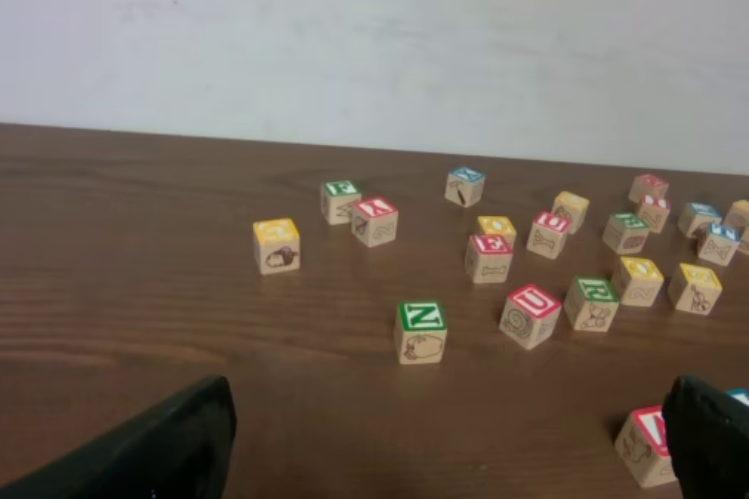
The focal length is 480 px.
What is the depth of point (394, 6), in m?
0.530
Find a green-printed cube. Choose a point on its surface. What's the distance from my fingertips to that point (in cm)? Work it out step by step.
Where the fingertips would meet: at (441, 403), depth ≈ 9.5 cm
Green-printed cube: at (592, 301), depth ≈ 35.7 cm
Ahead = object depth - fingertip depth = 35.7 - 9.5 = 26.2 cm
Right of the fingertips ≈ 10.9 cm
Down from the fingertips ≈ 1.6 cm
Distance = √(ahead² + right² + down²) = √(26.2² + 10.9² + 1.6²) = 28.4 cm
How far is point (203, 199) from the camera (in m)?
0.451
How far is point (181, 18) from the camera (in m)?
0.500
